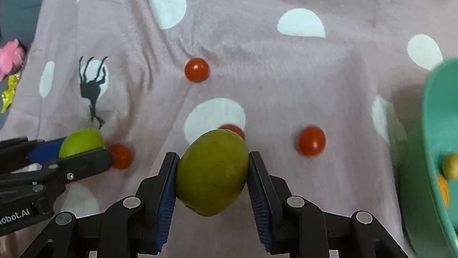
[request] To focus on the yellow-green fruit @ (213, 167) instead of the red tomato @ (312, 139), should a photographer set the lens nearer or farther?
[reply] nearer
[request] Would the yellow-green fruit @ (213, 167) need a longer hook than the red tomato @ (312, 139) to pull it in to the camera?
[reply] no
